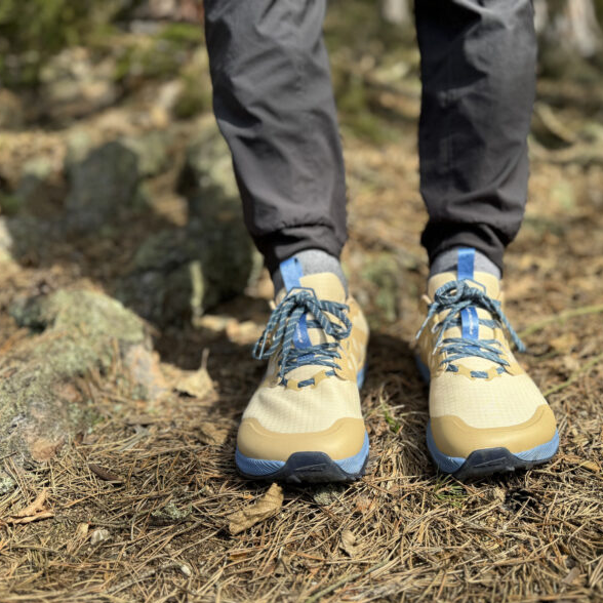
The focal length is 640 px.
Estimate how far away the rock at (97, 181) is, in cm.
116.9
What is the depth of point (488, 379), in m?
0.589
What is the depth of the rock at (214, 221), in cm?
94.1
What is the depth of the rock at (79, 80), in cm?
157.3
